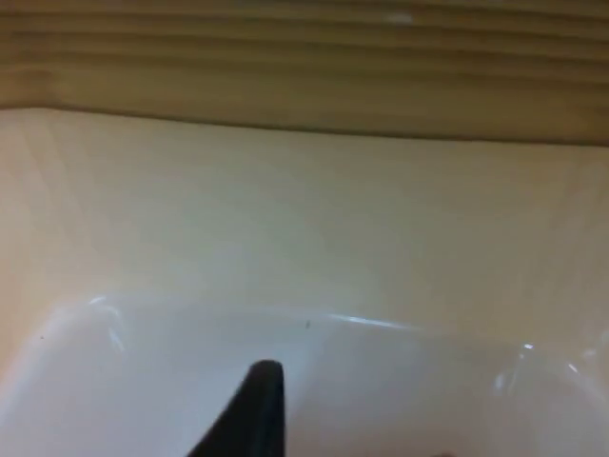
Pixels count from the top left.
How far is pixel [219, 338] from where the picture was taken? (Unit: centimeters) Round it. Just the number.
34
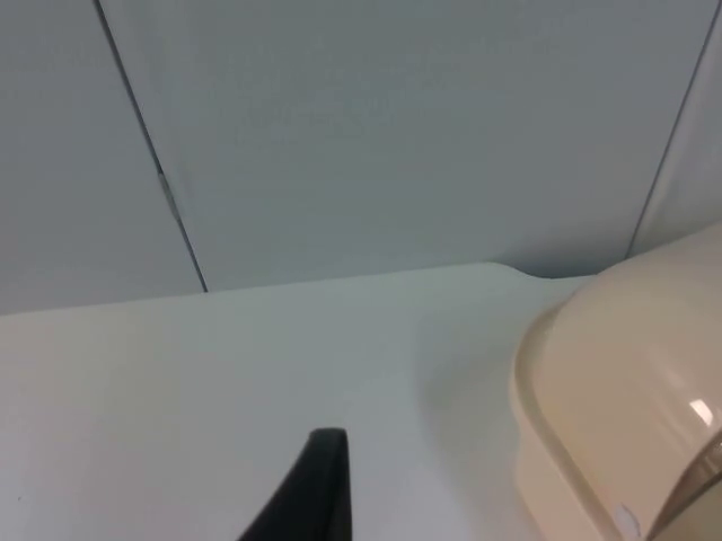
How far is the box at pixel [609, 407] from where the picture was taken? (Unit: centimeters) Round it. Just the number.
34
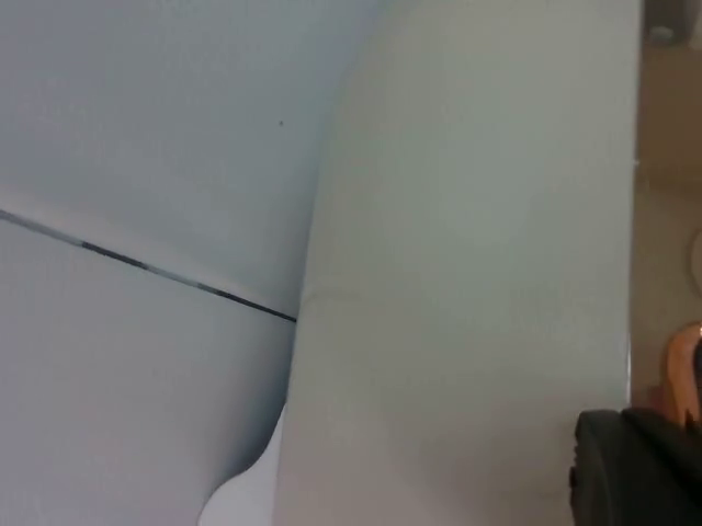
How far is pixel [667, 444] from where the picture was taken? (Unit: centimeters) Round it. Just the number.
10
